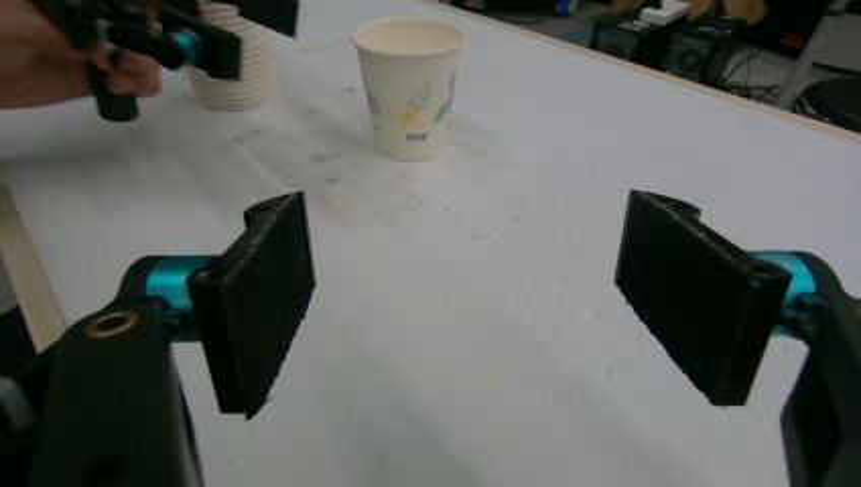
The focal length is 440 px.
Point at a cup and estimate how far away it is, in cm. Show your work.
Pixel: (411, 102)
Edge pixels: (366, 90), (453, 90)
Span in pixels = 453 - 366 = 87 px
Real span ≈ 5.8 cm
Distance = focal length × real span / span in pixels = 440 × 5.8 / 87 = 29.3 cm
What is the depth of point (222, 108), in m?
0.372
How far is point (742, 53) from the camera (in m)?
2.119
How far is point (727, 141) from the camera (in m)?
0.347
